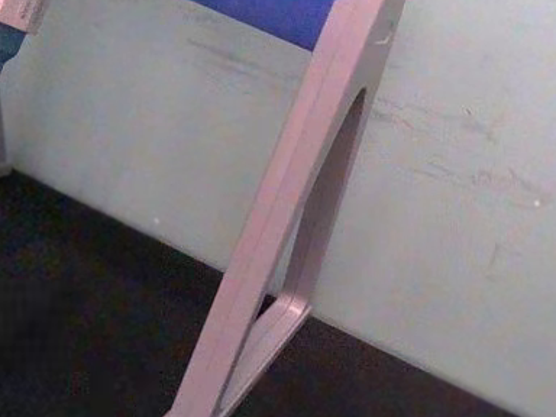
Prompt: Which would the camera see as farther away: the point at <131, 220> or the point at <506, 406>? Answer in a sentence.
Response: Ranking the point at <131, 220> and the point at <506, 406> by depth, the farther comes out as the point at <131, 220>.

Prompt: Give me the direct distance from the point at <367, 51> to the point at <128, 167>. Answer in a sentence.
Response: From the point at <367, 51> to the point at <128, 167> it is 273 mm.

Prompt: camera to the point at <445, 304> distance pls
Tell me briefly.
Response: The point at <445, 304> sits 406 mm from the camera.

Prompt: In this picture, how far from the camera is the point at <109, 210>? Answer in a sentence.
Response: The point at <109, 210> has a depth from the camera of 498 mm.

